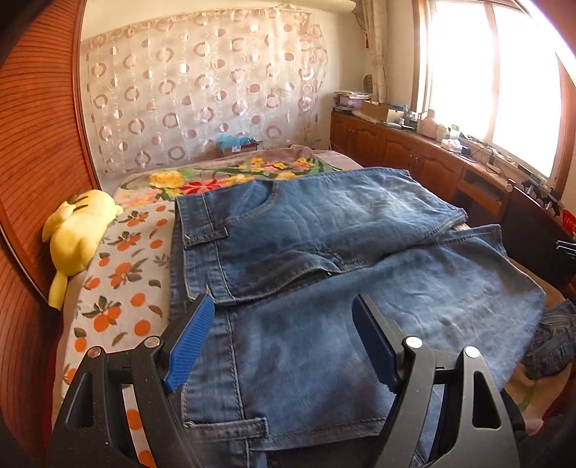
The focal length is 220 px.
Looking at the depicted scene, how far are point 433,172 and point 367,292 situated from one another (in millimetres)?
1412

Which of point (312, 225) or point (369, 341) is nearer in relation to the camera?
point (369, 341)

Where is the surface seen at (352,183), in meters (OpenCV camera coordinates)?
(0.135, -0.110, 0.404)

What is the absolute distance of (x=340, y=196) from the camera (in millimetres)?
365

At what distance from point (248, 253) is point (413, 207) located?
30.4 cm

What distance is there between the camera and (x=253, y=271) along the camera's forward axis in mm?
229

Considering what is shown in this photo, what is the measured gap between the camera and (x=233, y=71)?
145.6cm

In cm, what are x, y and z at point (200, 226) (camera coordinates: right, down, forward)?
(-10.7, -1.8, 27.4)

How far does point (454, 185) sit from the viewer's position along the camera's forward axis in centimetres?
104.2

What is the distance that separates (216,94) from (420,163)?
1.697m

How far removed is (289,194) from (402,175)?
0.316m

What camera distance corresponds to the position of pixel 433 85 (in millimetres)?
1194

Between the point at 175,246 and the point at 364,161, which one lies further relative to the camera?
the point at 364,161

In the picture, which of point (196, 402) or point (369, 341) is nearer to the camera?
point (369, 341)

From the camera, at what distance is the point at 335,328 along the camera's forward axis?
0.178 metres

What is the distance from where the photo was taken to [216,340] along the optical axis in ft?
0.534

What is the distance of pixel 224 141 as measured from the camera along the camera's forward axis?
176.4 centimetres

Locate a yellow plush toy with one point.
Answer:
(77, 230)
